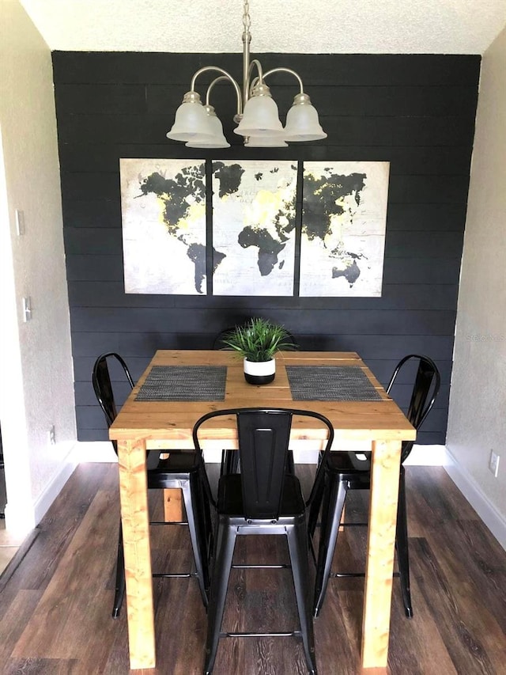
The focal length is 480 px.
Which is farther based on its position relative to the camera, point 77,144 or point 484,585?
point 77,144

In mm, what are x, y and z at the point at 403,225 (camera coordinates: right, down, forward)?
(883, -654, 2838)

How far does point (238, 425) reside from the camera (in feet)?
4.75

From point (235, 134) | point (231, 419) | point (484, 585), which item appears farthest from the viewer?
point (235, 134)

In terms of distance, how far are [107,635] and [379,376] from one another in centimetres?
200

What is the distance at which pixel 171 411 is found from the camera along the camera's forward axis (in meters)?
1.68

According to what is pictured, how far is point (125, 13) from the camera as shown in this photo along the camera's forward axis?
2412 millimetres

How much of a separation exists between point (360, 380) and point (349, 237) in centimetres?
111

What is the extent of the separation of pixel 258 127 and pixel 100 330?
179cm

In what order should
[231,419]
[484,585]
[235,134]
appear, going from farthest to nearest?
[235,134] > [484,585] > [231,419]

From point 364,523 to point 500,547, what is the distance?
2.17ft

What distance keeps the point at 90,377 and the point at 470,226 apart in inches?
95.9

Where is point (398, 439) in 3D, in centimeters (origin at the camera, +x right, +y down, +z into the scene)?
(47, 33, 157)

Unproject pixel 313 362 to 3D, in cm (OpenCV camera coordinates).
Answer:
(29, 12, 235)

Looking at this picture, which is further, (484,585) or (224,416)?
(484,585)

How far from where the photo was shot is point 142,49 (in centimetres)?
263

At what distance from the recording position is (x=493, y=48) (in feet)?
8.29

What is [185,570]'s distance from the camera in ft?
7.00

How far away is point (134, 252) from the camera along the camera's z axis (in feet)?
9.41

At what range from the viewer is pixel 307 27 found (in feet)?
8.14

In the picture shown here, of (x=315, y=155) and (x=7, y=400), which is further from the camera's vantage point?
(x=315, y=155)

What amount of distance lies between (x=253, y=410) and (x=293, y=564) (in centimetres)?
58

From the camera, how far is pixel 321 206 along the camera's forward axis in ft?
9.27
